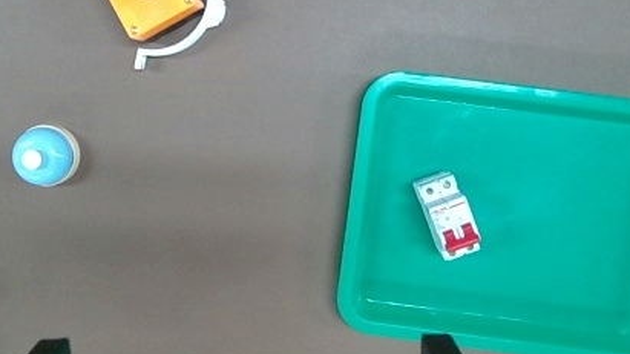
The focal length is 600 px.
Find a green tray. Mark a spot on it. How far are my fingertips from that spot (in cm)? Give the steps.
Where the fingertips would meet: pixel (246, 347), depth ≈ 16.4 cm
Green tray: pixel (580, 183), depth ≈ 58.9 cm
Forward = object depth - fingertip depth = 58.9 - 16.4 = 42.5 cm
Right of the fingertips ≈ 30.5 cm
Down from the fingertips ≈ -0.8 cm
Distance = sqrt(forward^2 + right^2 + down^2) = sqrt(42.5^2 + 30.5^2 + (-0.8)^2) = 52.3 cm
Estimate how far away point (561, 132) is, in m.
0.586
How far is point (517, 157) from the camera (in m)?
0.591
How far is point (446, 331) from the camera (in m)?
0.590
